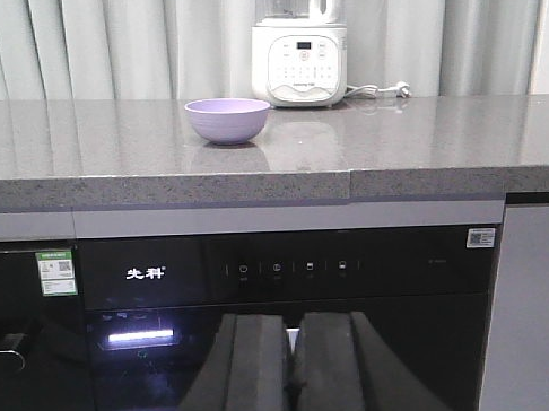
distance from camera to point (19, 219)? 75.1 centimeters.
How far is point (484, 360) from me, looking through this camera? 87.1 centimeters.
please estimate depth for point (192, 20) 128.3 centimeters.
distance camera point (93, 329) 80.8 centimeters.
